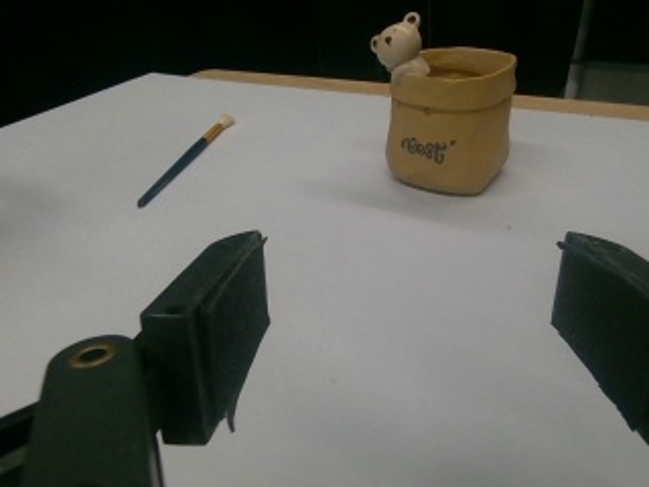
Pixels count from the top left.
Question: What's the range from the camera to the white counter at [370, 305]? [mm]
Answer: Seen from the camera, the white counter at [370, 305] lies at a depth of 220 mm.

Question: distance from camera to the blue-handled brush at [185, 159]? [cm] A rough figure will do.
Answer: In camera coordinates, the blue-handled brush at [185, 159] has a depth of 38 cm.

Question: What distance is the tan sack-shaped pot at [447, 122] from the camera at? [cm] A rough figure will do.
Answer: The tan sack-shaped pot at [447, 122] is at a depth of 26 cm.

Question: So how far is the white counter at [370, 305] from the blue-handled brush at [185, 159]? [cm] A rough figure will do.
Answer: The real-world distance between the white counter at [370, 305] and the blue-handled brush at [185, 159] is approximately 25 cm.

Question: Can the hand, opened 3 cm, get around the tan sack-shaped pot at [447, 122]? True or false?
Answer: False

